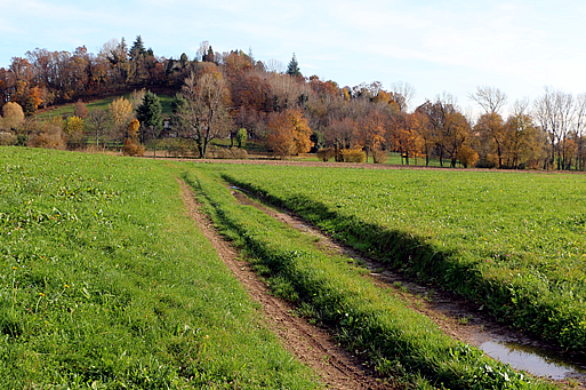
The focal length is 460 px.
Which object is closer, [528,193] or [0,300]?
[0,300]

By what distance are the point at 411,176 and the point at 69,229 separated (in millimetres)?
29463

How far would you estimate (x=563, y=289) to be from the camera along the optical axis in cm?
1045

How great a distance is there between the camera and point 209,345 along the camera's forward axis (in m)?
6.94

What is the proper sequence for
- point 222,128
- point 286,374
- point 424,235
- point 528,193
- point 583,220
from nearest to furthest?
1. point 286,374
2. point 424,235
3. point 583,220
4. point 528,193
5. point 222,128

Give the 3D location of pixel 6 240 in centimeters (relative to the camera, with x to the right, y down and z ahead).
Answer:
(-631, 103, 934)

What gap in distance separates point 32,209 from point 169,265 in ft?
17.0

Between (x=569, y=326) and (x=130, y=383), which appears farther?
(x=569, y=326)

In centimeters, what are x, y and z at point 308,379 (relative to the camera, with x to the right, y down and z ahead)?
(15, 255, 689)

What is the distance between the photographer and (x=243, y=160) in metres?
61.1

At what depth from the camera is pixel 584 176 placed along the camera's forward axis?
50617 millimetres

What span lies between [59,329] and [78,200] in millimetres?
9590

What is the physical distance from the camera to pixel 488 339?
9368 mm

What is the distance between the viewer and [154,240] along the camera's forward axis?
477 inches

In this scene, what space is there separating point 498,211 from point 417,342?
41.7ft

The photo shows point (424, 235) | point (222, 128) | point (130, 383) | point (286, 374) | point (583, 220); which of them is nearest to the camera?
point (130, 383)

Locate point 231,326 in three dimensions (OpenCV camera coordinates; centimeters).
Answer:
(-110, 219, 795)

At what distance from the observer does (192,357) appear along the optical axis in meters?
6.58

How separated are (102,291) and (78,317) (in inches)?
46.1

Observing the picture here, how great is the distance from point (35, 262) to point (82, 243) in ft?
6.62

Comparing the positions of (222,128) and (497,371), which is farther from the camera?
(222,128)

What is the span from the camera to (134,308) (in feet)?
25.1

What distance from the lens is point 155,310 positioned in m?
7.86
